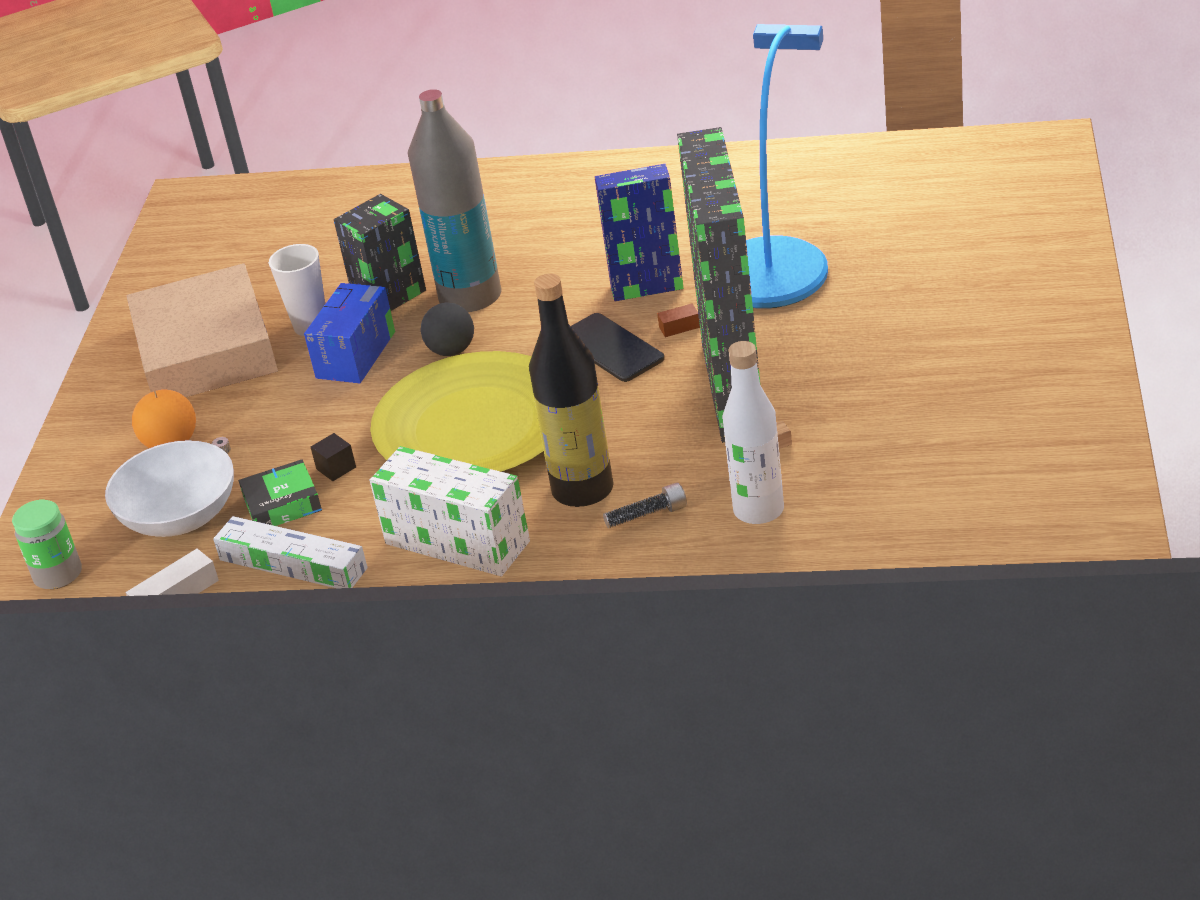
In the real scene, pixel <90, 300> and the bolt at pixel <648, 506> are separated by 2.11 metres, point to point.
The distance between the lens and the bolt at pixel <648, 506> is 2.50 metres.
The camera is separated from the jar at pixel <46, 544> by 2.50 metres.
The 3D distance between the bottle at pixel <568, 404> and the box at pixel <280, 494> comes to 0.39 metres.
